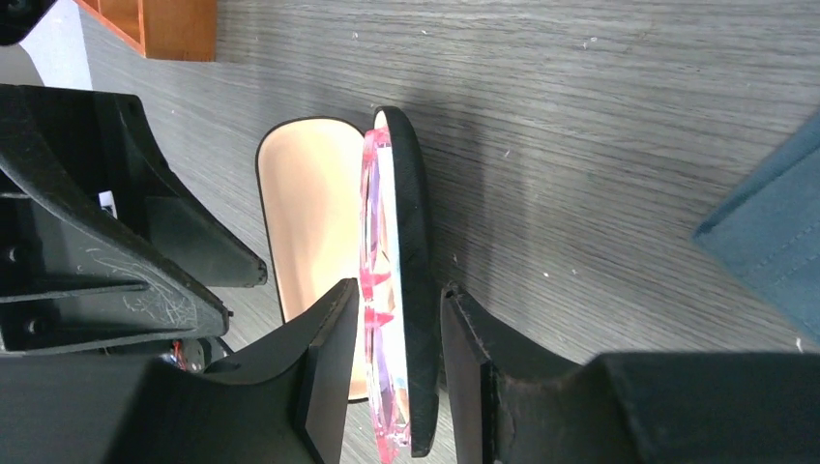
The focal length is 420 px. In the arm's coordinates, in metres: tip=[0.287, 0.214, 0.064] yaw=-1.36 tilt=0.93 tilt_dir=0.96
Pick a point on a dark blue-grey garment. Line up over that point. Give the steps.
Dark blue-grey garment: at (758, 232)
Where the gripper would land: (417, 279)
Gap right in the image ≈ 0.094 m
Gap up in the image ≈ 0.028 m
Image right, in the arm's axes = (cos(yaw), sin(yaw)) = (cos(-1.36), sin(-1.36)) = (0.209, -0.978)
Image up, in the arm's axes = (-sin(yaw), cos(yaw)) = (0.978, 0.209)
Move = gap right × image right + gap up × image up = 0.094 × (0.209, -0.978) + 0.028 × (0.978, 0.209) = (0.047, -0.086) m
Goal = tip + move = (0.287, 0.214) + (0.047, -0.086) = (0.334, 0.128) m
Length of the move = √(0.047² + (-0.086)²) = 0.098 m
Lined up to begin with (within 0.02 m)? 0.098 ≥ 0.02, so no
